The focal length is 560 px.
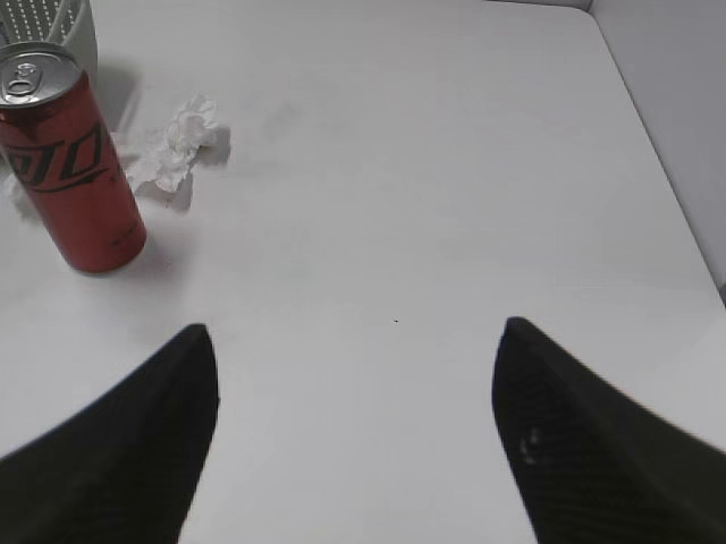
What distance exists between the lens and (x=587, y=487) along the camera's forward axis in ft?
0.26

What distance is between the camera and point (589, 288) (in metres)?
0.40

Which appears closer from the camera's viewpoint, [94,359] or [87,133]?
[87,133]

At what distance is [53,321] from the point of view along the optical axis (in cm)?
35.0

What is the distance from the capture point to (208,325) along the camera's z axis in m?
0.36

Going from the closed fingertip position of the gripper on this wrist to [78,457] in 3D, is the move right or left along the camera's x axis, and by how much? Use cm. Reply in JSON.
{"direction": "left", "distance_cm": 3.6}

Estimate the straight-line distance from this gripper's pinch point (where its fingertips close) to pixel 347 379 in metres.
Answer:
0.23

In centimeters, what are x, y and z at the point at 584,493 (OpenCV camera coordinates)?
(3.2, 3.5, 8.1)

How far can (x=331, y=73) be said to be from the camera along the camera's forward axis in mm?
534

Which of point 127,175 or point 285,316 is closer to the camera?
point 285,316

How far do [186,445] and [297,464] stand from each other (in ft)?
0.72

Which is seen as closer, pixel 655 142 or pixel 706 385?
pixel 706 385

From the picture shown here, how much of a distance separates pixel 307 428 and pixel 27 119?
8.55 inches

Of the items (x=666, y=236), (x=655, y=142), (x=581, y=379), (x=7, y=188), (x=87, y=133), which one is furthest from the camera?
(x=655, y=142)

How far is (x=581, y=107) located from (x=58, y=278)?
0.47m

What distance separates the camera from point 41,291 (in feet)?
1.19

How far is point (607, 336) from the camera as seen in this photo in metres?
0.37

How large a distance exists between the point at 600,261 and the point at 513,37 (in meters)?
0.30

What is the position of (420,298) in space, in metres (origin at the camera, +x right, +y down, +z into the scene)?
(0.038, 0.032, 0.381)

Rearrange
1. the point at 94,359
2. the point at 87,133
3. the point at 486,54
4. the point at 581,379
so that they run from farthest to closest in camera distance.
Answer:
the point at 486,54 → the point at 94,359 → the point at 87,133 → the point at 581,379

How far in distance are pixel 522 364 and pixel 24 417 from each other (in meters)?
0.31

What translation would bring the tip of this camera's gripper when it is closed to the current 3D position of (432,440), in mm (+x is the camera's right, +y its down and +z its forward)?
(40, 83, 199)

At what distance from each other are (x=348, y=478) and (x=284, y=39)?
432 millimetres

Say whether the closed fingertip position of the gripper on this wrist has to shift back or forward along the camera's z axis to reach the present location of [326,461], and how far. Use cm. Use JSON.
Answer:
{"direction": "forward", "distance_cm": 18.7}

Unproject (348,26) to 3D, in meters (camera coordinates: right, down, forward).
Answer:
(-0.018, -0.236, 0.588)

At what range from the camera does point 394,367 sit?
347 mm

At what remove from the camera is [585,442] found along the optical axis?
3.17 inches
